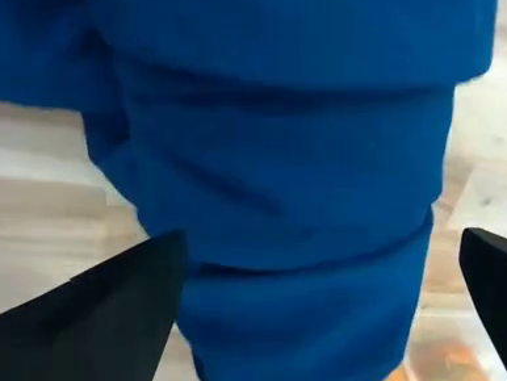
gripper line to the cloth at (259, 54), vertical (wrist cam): Up: 4.6 cm
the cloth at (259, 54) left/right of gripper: Left
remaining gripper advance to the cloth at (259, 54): 1.3 cm
